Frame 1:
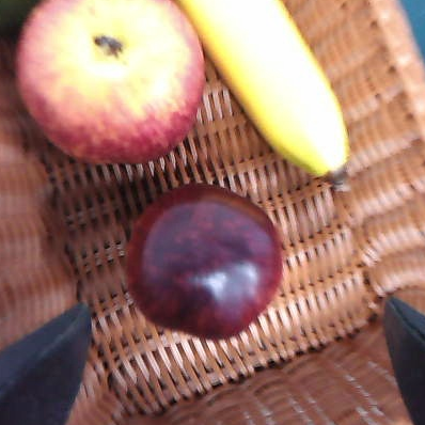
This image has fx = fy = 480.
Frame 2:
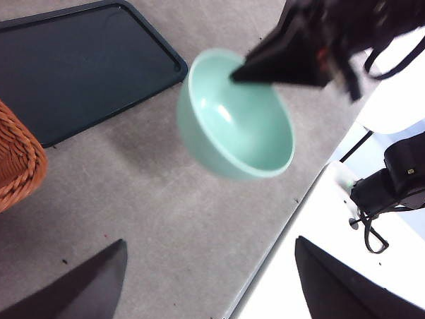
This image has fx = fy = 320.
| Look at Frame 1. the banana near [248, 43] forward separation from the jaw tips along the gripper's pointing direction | 0.107 m. |
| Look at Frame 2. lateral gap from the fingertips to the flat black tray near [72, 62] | Left: 0.174 m. |
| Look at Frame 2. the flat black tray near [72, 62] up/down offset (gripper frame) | Up: 0.055 m. |
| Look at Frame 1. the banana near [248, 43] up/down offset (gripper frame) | Up: 0.061 m. |
